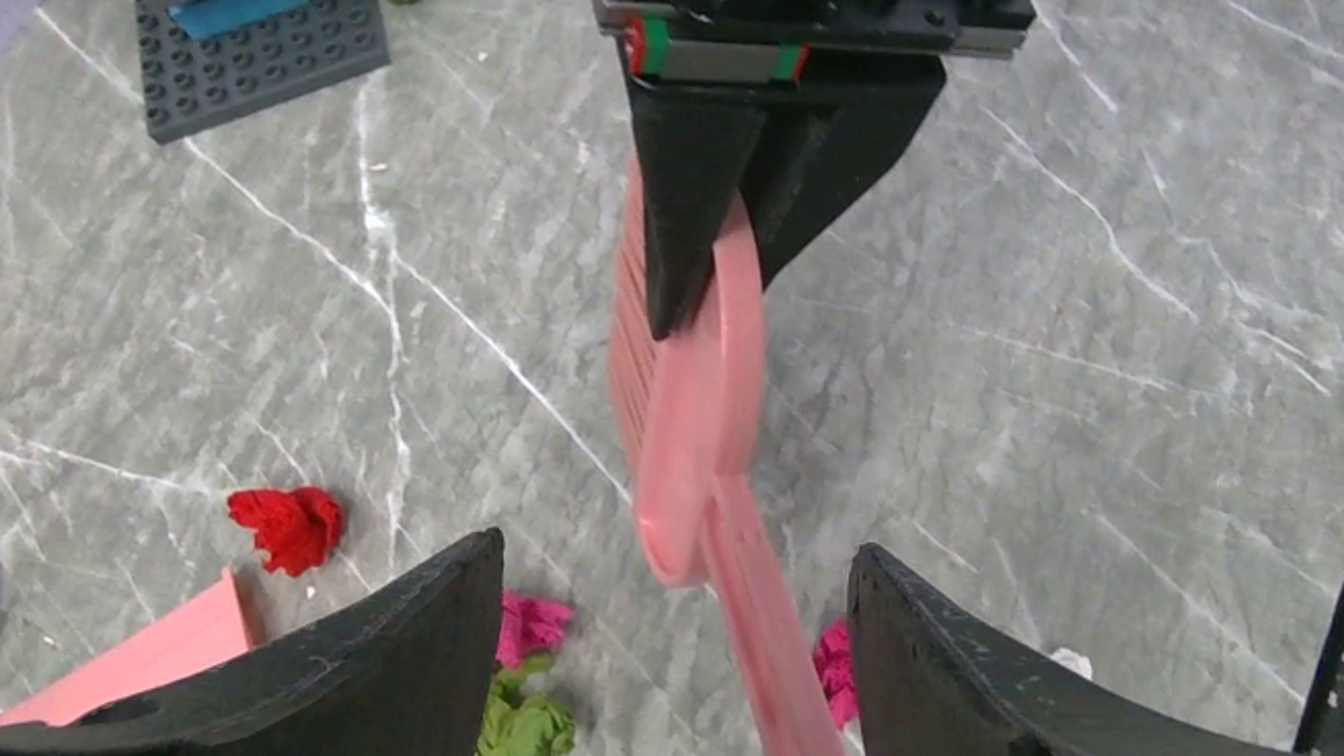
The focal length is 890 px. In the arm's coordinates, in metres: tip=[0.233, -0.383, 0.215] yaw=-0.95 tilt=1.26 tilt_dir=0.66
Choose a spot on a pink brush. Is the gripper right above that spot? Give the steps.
Pink brush: at (685, 381)
Going straight down, the gripper lands at: (709, 609)
Offset right in the image ≈ -0.006 m
Offset up in the image ≈ 0.057 m
Image right, in the arm's axes = (cos(yaw), sin(yaw)) = (cos(-0.95), sin(-0.95)) = (0.582, -0.813)
Image up, in the arm's axes = (-sin(yaw), cos(yaw)) = (0.813, 0.582)
Move = offset right × image right + offset up × image up = -0.006 × (0.582, -0.813) + 0.057 × (0.813, 0.582) = (0.043, 0.038) m
Goal = tip + move = (0.233, -0.383) + (0.043, 0.038) = (0.276, -0.345) m
Length of the move = √(0.043² + 0.038²) = 0.057 m
Lined up (within 0.02 m)? 0.057 ≥ 0.02, so no
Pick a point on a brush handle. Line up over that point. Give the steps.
Brush handle: at (769, 648)
Going straight down, the gripper lands at: (709, 609)
Offset right in the image ≈ 0.014 m
Offset up in the image ≈ -0.010 m
Image right, in the arm's axes = (cos(yaw), sin(yaw)) = (cos(-0.95), sin(-0.95)) = (0.582, -0.813)
Image up, in the arm's axes = (-sin(yaw), cos(yaw)) = (0.813, 0.582)
Move = offset right × image right + offset up × image up = 0.014 × (0.582, -0.813) + (-0.010) × (0.813, 0.582) = (0.000, -0.017) m
Goal = tip + move = (0.233, -0.383) + (0.000, -0.017) = (0.233, -0.400) m
Length of the move = √(0.000² + (-0.017)²) = 0.017 m
Lined up already (within 0.02 m)? 0.017 < 0.02, so yes
